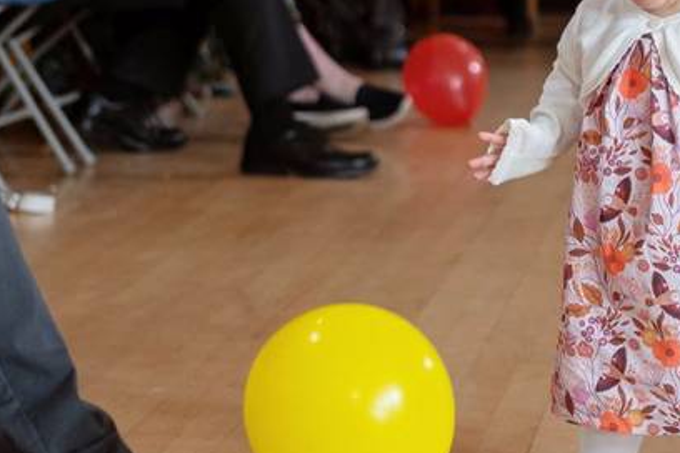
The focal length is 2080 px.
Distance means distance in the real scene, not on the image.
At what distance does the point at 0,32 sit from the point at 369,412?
332cm

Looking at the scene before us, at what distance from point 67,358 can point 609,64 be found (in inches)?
27.6

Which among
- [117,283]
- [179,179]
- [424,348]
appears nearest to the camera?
[424,348]

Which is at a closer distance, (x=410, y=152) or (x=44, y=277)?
(x=44, y=277)

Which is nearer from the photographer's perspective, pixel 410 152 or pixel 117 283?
pixel 117 283

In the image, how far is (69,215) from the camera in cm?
449

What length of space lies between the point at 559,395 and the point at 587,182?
25 cm

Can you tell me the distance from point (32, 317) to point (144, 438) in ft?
2.94

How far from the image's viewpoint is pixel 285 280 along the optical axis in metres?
3.81

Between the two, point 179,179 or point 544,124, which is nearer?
point 544,124

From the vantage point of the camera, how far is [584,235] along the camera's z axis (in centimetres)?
233

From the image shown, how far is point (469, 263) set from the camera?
398cm

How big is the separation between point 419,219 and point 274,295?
0.84m

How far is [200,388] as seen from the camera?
3.03 metres

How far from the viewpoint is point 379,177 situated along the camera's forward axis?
5005 millimetres

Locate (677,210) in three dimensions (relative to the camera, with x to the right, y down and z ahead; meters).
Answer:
(0.36, -0.02, 2.24)

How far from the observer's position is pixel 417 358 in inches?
82.0

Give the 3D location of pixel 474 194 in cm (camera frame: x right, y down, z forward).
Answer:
(31, -7, 477)

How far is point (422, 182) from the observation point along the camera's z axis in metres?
4.93

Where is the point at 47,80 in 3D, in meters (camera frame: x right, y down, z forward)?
(-0.79, -0.39, 5.62)

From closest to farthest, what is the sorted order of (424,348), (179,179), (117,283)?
(424,348) → (117,283) → (179,179)

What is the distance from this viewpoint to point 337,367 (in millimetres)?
2018

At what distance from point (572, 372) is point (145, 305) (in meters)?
1.39
